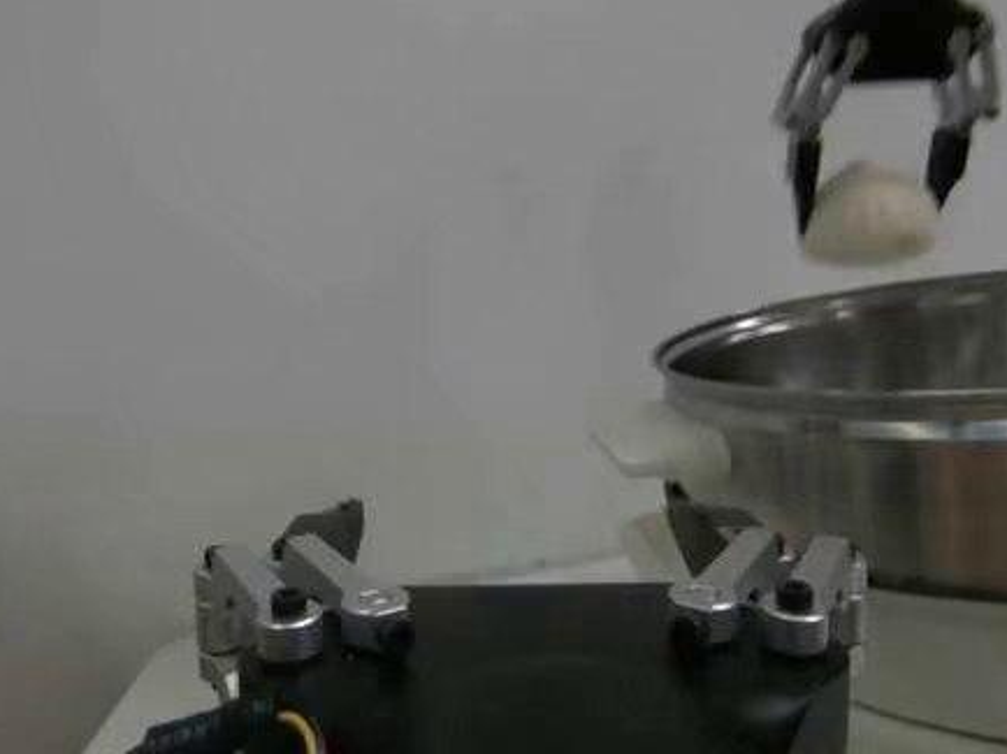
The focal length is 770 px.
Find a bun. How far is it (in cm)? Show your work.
Location: (873, 209)
Edges: (871, 161), (871, 265)
Apparent size = 265 − 161 = 104 px
True size ≈ 6.0 cm
Distance = focal length × true size ÷ apparent size = 770 × 6.0 ÷ 104 = 44.4 cm
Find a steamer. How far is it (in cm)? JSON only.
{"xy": [959, 458], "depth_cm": 25.3}
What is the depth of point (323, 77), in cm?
62.8
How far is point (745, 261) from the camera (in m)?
0.666
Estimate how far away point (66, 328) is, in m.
0.643
